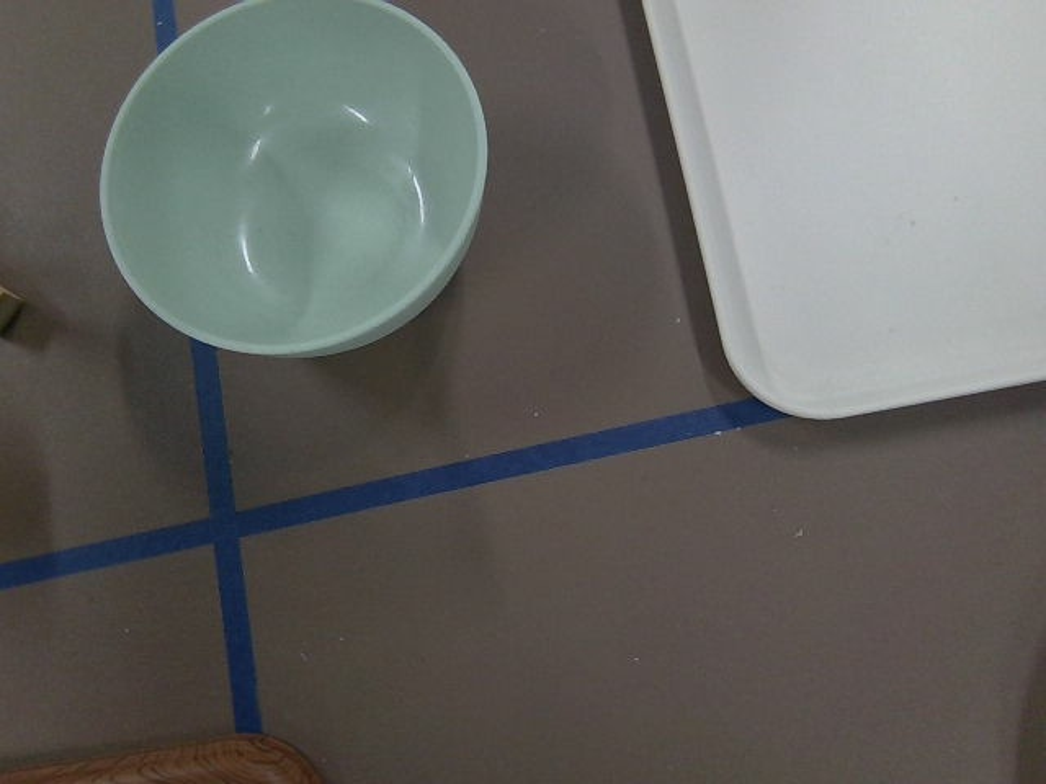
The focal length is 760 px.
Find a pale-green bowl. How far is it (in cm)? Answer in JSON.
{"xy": [296, 162], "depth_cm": 30.6}
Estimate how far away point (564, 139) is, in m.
0.309
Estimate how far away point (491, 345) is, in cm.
29.6
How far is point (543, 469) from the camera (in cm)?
28.5
